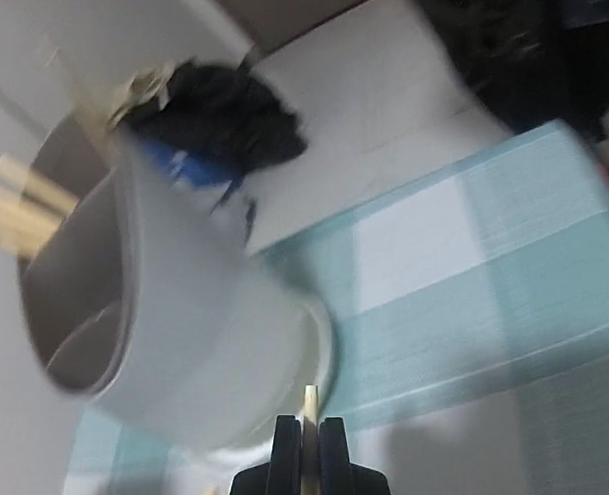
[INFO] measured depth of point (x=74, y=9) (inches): 58.2
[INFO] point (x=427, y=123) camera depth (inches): 43.1
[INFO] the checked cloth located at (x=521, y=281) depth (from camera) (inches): 7.5
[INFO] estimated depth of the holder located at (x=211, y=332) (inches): 6.9
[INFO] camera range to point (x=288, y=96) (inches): 71.2
